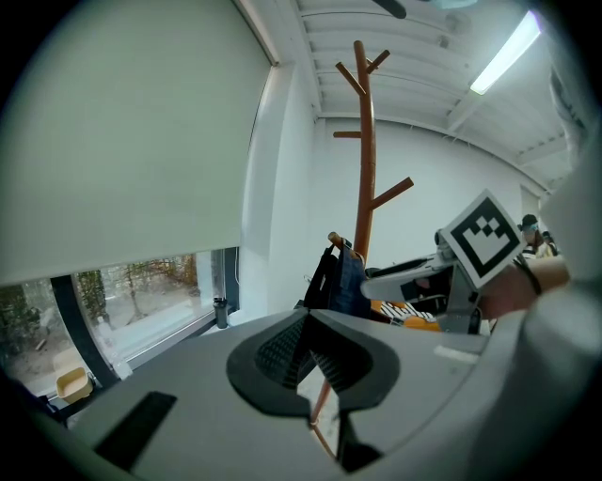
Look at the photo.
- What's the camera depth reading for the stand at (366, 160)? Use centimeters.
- The depth is 25.6 cm.
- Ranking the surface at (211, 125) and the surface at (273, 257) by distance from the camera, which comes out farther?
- The surface at (273, 257) sits farther back.
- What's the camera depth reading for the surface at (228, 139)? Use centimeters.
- Around 66.1 cm.
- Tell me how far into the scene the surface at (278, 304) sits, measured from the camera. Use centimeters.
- Roughly 112.5 cm from the viewpoint.
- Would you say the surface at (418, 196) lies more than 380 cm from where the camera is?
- Nope.
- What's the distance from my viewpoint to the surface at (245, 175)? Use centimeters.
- 87.0 cm from the camera.
